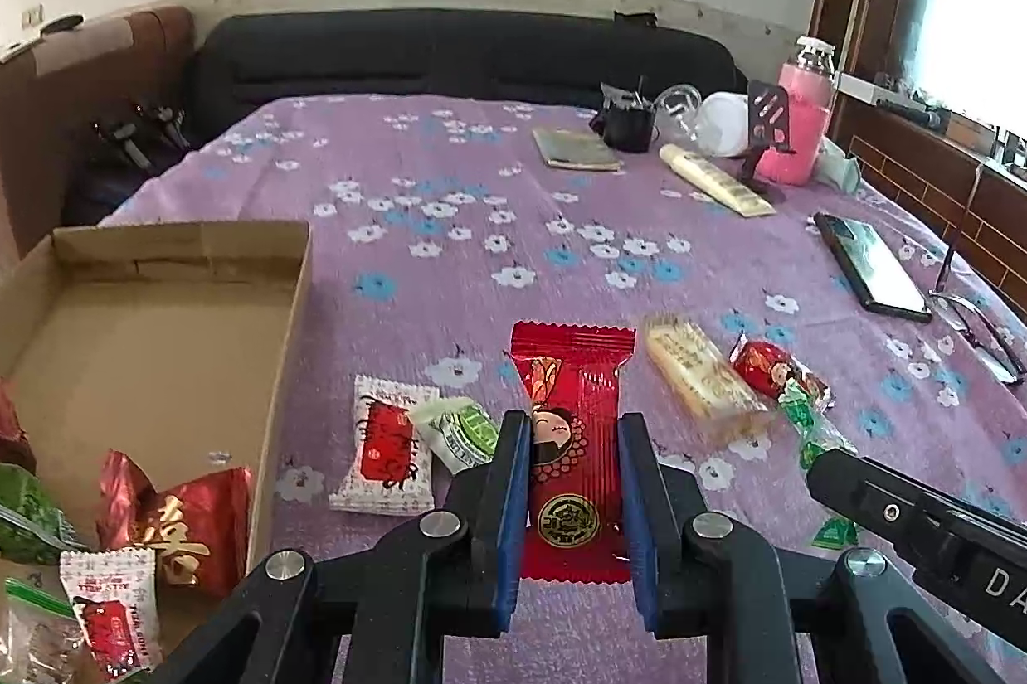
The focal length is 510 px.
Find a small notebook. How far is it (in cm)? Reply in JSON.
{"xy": [574, 149], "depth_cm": 55.3}
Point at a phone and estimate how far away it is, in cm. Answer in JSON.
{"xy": [873, 265], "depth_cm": 40.3}
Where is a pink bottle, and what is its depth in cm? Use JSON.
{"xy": [802, 120], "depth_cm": 53.0}
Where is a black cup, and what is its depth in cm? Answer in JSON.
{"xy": [630, 124], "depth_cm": 57.8}
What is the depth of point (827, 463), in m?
0.15
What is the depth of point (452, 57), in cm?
139.4
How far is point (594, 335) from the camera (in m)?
0.14
